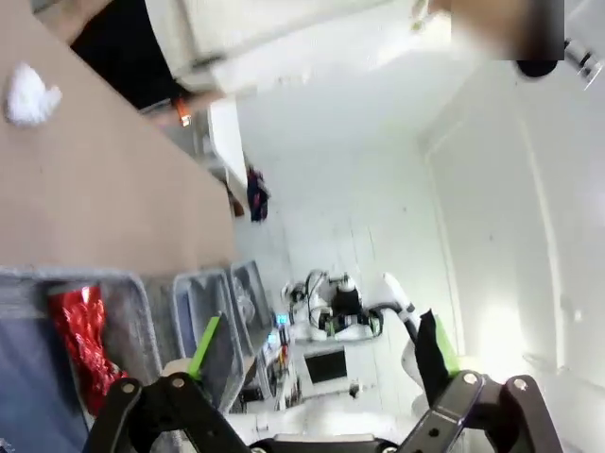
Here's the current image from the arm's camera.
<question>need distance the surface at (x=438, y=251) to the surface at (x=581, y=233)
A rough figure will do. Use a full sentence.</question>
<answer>The distance from the surface at (x=438, y=251) to the surface at (x=581, y=233) is 2.1 m.</answer>
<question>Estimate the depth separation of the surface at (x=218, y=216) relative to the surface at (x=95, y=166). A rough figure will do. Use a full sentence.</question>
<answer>In this image, the surface at (x=218, y=216) is behind the surface at (x=95, y=166) by roughly 0.6 m.</answer>
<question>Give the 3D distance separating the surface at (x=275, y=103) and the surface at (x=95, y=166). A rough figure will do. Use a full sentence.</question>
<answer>Between the surface at (x=275, y=103) and the surface at (x=95, y=166), the distance is 2.6 m.</answer>
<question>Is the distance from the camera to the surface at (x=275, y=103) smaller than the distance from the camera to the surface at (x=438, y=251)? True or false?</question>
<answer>True.</answer>
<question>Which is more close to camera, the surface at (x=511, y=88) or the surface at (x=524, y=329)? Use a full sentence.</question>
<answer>Between the surface at (x=511, y=88) and the surface at (x=524, y=329), the lens is nearest to the surface at (x=511, y=88).</answer>
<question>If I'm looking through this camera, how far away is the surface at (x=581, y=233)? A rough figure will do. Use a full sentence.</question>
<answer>The camera sees the surface at (x=581, y=233) at a depth of 1.5 m.</answer>
